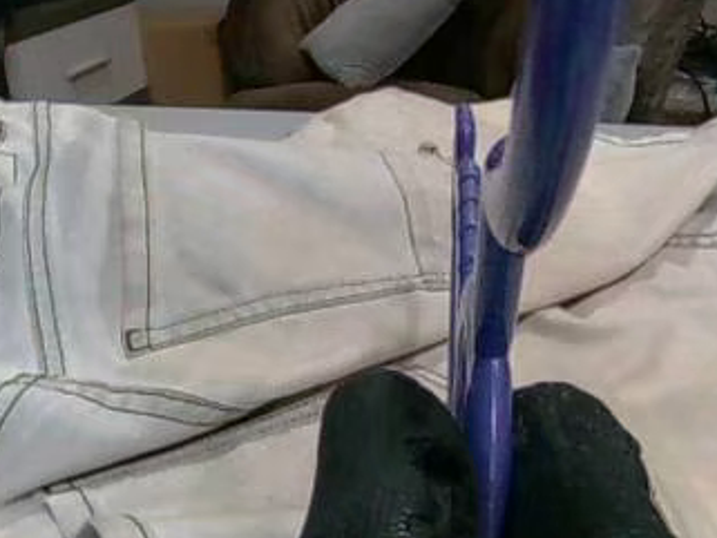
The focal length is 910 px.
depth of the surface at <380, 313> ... 33.8cm
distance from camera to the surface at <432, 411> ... 8.1cm
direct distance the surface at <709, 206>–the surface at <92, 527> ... 35.8cm
